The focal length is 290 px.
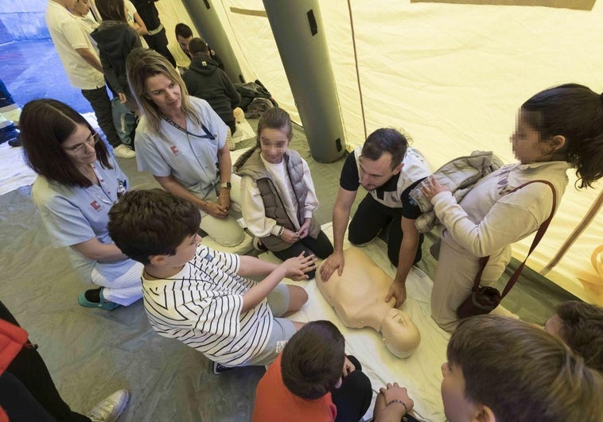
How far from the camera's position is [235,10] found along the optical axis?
2803 millimetres

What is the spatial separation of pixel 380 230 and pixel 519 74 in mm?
920

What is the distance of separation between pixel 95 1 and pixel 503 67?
8.76 feet

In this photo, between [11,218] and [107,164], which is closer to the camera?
[107,164]

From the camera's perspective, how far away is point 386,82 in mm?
1606

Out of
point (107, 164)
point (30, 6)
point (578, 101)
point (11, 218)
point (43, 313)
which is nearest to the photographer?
point (578, 101)

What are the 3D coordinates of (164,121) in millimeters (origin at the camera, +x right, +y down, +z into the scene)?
(-670, -439, 1407)

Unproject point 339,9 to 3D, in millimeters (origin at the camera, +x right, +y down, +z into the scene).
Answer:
(217, -1157, 1656)

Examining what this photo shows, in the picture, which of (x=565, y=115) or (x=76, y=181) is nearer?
(x=565, y=115)

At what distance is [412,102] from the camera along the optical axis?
1.52 m

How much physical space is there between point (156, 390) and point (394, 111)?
183 cm

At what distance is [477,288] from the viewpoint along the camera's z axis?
3.42ft

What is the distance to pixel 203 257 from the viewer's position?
97 centimetres

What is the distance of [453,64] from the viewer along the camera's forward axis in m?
1.22

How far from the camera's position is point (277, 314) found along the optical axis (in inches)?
49.9

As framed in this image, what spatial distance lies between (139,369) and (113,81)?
2.26m

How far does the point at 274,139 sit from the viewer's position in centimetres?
122

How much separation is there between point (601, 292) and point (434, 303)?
648mm

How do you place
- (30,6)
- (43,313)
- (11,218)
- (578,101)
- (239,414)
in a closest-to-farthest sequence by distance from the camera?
1. (578,101)
2. (239,414)
3. (43,313)
4. (11,218)
5. (30,6)

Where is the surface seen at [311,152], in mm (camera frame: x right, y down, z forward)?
(82, -478, 2373)

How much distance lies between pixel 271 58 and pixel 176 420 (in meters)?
2.88

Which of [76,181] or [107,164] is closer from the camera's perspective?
[76,181]

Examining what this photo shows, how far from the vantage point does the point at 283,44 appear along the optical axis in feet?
6.06
